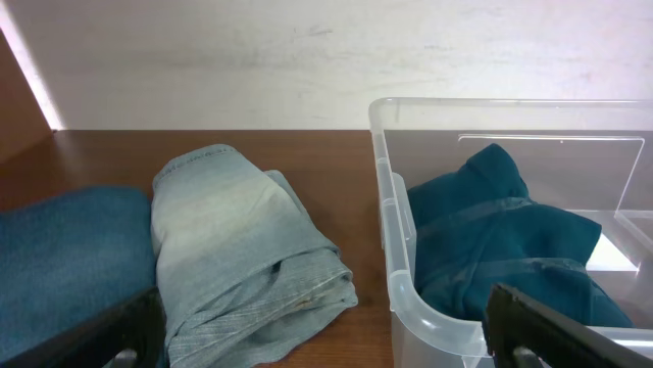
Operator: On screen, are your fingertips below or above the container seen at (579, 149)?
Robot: below
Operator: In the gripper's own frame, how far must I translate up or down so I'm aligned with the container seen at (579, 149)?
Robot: down: 51mm
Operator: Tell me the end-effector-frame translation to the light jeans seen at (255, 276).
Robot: left: 56mm, down: 107mm, forward: 131mm
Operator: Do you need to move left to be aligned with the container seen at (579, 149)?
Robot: nope
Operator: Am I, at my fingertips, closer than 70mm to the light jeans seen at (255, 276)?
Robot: nope
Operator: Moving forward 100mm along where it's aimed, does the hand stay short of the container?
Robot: yep
